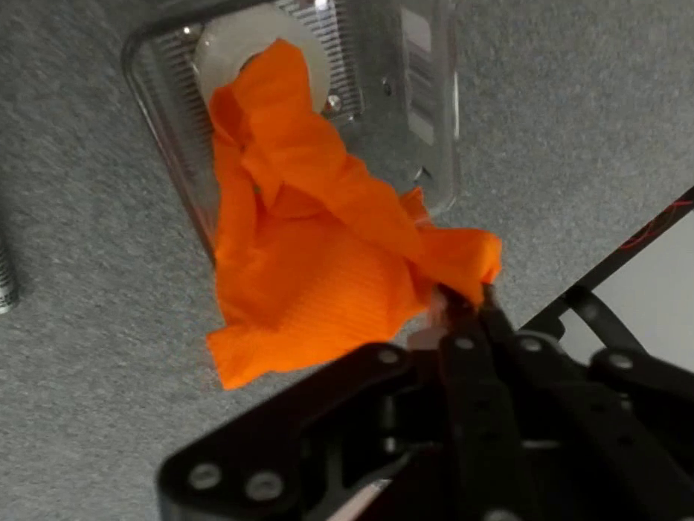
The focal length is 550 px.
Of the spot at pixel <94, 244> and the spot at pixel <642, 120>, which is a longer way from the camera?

The spot at pixel <642, 120>

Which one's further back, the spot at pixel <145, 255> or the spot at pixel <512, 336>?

The spot at pixel <145, 255>

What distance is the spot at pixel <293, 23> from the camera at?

About 22.5 cm

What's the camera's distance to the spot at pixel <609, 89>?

About 32.4 cm

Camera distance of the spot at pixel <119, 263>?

About 27.2 cm

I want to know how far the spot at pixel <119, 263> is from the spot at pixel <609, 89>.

About 29.4 cm

